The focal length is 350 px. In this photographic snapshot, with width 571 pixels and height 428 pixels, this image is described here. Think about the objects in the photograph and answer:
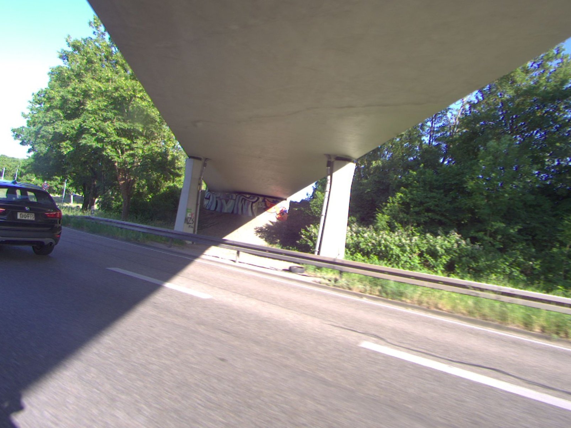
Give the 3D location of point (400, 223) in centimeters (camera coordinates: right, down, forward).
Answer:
(717, 58, 2176)

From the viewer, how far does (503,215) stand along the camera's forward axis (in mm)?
18041

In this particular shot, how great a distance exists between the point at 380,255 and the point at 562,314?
11658 millimetres

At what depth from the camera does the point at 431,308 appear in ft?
25.7

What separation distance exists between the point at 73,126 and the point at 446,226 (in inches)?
917

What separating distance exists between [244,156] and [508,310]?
13.6 metres

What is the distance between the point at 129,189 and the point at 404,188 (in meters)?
19.0

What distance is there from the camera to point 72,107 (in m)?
22.3

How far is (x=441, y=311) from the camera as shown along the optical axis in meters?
7.72

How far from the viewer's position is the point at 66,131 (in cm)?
2143

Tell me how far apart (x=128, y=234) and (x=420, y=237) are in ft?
48.7

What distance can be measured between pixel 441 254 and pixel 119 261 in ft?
47.9

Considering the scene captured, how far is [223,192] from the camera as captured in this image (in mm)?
38094

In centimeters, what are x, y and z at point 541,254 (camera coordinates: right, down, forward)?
(1310, 197, 1771)

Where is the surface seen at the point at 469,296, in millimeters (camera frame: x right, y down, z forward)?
(4165, 1782, 7824)

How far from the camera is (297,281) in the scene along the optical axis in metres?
9.90

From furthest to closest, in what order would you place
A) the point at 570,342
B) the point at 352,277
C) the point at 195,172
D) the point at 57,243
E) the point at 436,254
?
the point at 195,172 > the point at 436,254 > the point at 352,277 > the point at 57,243 > the point at 570,342

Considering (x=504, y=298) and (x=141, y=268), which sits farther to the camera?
(x=141, y=268)

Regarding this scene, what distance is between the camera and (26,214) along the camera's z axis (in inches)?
268

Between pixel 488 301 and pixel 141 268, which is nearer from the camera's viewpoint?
pixel 488 301

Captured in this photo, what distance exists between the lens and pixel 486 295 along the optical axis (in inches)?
299

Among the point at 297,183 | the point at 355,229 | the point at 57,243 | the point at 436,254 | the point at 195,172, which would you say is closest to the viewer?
the point at 57,243

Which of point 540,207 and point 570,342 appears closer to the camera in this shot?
point 570,342
